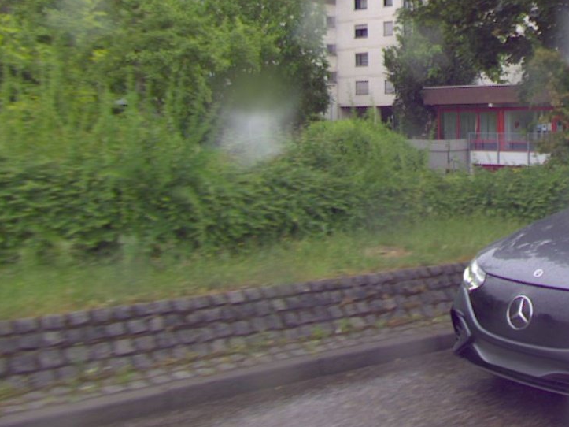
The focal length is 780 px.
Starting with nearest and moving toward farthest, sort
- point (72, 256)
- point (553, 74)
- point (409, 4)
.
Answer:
point (72, 256) < point (553, 74) < point (409, 4)

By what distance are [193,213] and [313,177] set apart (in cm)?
186

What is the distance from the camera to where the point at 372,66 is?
2973 inches

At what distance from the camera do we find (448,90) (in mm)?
47992

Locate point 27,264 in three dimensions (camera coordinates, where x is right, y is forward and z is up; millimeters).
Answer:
(-1772, 6140, -329)

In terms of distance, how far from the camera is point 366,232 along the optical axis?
320 inches

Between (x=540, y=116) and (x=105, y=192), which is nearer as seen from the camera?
(x=105, y=192)

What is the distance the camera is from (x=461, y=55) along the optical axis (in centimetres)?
1451

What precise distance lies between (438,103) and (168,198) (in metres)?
44.9

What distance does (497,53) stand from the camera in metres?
14.6

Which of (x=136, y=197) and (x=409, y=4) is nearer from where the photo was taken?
(x=136, y=197)

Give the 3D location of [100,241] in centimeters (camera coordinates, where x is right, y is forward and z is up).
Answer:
(-147, 697, -20)

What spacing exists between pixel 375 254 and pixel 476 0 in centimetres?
893

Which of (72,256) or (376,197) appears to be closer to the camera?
(72,256)

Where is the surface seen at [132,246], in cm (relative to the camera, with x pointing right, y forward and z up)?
(-110, 630, -22)

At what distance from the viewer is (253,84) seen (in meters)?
51.4

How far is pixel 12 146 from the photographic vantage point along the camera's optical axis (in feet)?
24.0

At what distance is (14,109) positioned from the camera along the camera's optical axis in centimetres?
865

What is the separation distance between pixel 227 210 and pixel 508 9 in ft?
25.9

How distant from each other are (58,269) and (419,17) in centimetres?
877

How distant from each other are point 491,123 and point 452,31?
35.0 m

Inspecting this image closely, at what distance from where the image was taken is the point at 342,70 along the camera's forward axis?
258 feet

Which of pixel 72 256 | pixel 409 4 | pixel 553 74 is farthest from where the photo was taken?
pixel 409 4
